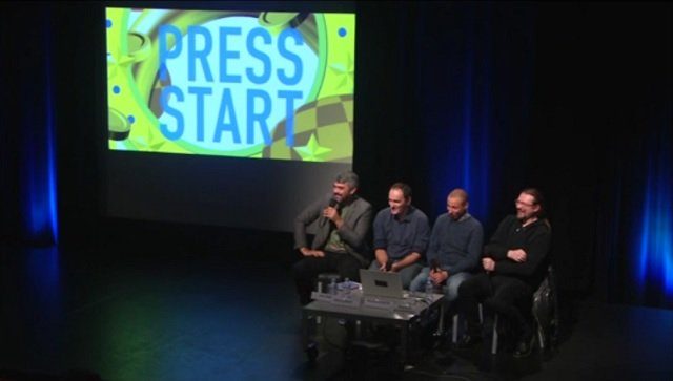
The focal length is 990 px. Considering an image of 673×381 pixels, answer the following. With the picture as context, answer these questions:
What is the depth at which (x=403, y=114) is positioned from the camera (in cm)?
763

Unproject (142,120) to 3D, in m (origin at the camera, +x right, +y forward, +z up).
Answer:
(-1.68, 8.58, 0.61)

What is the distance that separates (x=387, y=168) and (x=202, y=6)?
2.09 meters

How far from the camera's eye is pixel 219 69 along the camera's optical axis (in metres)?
8.15

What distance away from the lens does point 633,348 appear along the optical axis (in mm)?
6129

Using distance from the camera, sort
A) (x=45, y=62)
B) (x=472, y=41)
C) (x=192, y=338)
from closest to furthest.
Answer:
(x=192, y=338)
(x=472, y=41)
(x=45, y=62)

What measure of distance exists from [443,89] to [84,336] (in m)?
3.18

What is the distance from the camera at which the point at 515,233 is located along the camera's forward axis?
6184mm

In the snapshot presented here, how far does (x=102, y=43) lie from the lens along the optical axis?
8766 mm

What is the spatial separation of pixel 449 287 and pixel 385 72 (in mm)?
2142

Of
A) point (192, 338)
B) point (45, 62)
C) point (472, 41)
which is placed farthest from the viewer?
point (45, 62)

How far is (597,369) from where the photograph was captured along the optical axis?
570cm

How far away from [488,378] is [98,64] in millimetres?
4922

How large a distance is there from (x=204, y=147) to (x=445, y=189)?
2.13 metres

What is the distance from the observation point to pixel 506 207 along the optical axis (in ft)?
24.3

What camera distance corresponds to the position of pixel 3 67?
29.8 ft

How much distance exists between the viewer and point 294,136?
804cm

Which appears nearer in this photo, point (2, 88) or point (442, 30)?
point (442, 30)

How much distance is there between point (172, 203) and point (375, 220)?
2.62 meters

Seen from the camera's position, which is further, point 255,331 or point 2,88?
point 2,88

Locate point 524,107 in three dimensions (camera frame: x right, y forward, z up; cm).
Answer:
(137, 724, 61)

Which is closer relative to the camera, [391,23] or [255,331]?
[255,331]

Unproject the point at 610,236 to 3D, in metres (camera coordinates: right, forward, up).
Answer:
(1.97, 7.14, -0.33)
